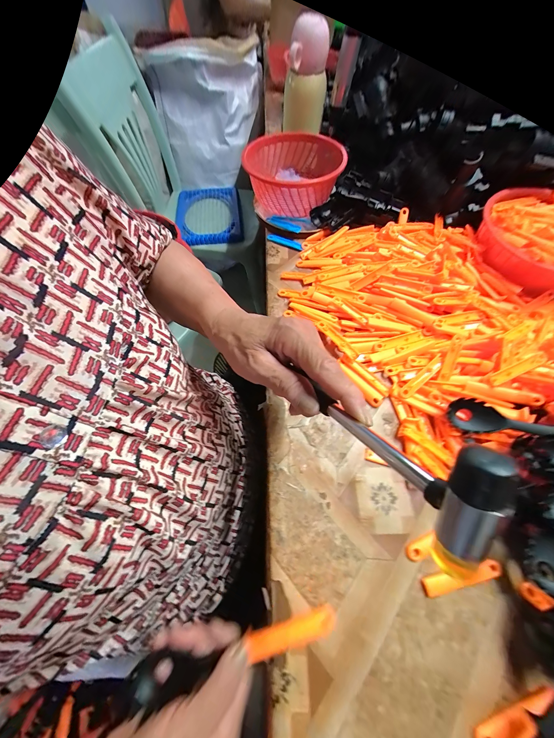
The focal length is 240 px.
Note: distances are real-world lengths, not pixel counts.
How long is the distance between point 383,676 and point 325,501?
0.13 meters

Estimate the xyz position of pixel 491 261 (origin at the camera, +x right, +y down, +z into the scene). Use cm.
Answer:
(32.1, -16.0, 36.6)

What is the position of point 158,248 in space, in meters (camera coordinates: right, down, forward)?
(-0.140, -0.143, 0.288)

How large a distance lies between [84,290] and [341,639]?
0.35 meters

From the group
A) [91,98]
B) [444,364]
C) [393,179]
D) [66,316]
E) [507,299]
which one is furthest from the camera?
[91,98]

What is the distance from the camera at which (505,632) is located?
21.6 cm

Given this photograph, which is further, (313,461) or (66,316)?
(313,461)

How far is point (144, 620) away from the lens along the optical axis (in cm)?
25.7

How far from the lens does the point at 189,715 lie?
171 mm

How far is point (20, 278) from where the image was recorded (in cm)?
14.4

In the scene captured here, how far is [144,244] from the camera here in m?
0.27

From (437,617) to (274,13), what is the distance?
1597mm

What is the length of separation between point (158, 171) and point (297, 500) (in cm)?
121.1

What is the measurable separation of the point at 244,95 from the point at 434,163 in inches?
34.72

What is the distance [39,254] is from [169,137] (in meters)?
1.18

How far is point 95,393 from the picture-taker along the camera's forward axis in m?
0.17

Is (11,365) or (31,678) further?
(31,678)

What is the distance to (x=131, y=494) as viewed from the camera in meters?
0.18

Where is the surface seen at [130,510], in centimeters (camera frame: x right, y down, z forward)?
(-10.2, 9.9, 17.1)

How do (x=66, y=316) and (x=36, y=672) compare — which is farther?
(x=36, y=672)

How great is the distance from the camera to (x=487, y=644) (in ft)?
0.69

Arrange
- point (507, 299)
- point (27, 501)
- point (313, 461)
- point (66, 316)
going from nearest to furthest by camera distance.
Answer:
point (27, 501) → point (66, 316) → point (313, 461) → point (507, 299)

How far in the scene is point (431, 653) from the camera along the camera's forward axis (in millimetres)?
208
